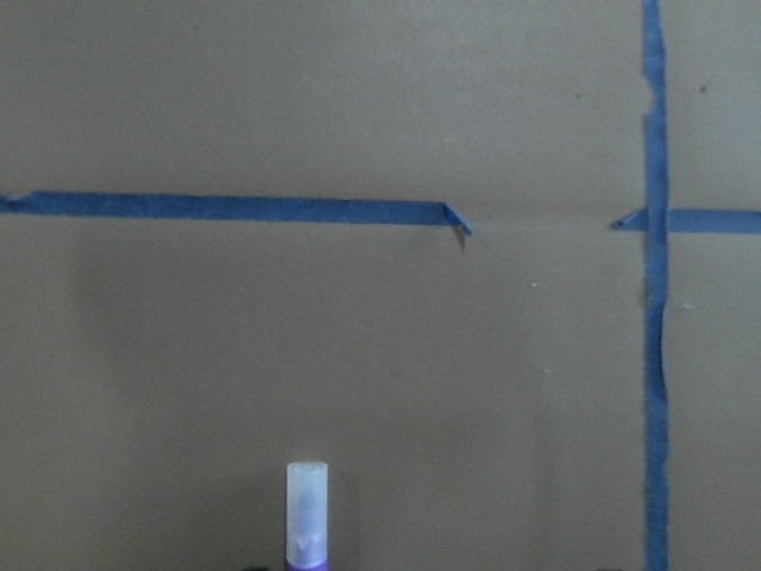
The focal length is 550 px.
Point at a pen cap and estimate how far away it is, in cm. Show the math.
Pixel: (307, 476)
Edge pixels: (287, 515), (326, 515)
Size in the image = 326 - 287 = 39 px
True size ≈ 1.5 cm
Distance = focal length * true size / size in the image = 550 * 1.5 / 39 = 21.2 cm
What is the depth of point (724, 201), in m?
0.23
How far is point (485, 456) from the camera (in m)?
0.22
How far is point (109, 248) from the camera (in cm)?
22.1
